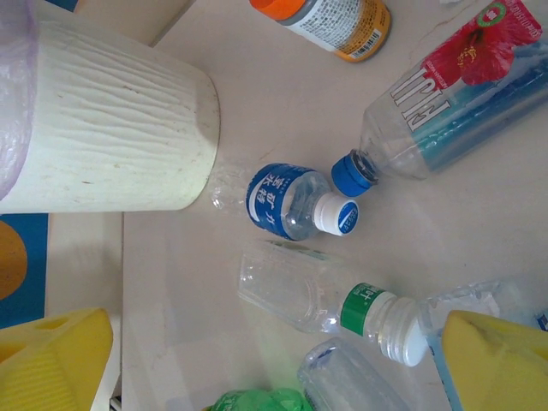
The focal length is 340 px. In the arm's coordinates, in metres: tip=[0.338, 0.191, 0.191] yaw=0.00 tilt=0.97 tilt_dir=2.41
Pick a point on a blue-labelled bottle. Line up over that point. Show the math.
Blue-labelled bottle: pixel (484, 79)
Spot straight below the gripper: (480, 280)
Offset right in the picture ~ 0.023 m
Offset up in the picture ~ 0.107 m
Picture right, in the arm's axes = (cos(yaw), sin(yaw)) = (cos(0.00), sin(0.00)) = (1.000, 0.000)
Picture up, in the arm's axes = (-sin(yaw), cos(yaw)) = (0.000, 1.000)
Move = offset right * picture right + offset up * picture up = 0.023 * (1.000, 0.000) + 0.107 * (0.000, 1.000) = (0.023, 0.107) m
Target = tip + move = (0.338, 0.191) + (0.023, 0.107) = (0.361, 0.298) m
Length of the move = sqrt(0.023**2 + 0.107**2) = 0.109 m
Lined up already (within 0.02 m)? 0.109 >= 0.02, so no
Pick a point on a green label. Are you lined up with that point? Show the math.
Green label: pixel (356, 306)
Spot straight below the gripper: (480, 280)
Offset right in the picture ~ -0.064 m
Offset up in the picture ~ -0.019 m
Picture right, in the arm's axes = (cos(yaw), sin(yaw)) = (cos(0.00), sin(0.00)) = (1.000, 0.000)
Picture up, in the arm's axes = (-sin(yaw), cos(yaw)) = (0.000, 1.000)
Move = offset right * picture right + offset up * picture up = -0.064 * (1.000, 0.000) + (-0.019) * (0.000, 1.000) = (-0.064, -0.019) m
Target = tip + move = (0.338, 0.191) + (-0.064, -0.019) = (0.274, 0.172) m
Length of the move = sqrt((-0.064)**2 + (-0.019)**2) = 0.067 m
Lined up (within 0.02 m)? 0.067 >= 0.02, so no
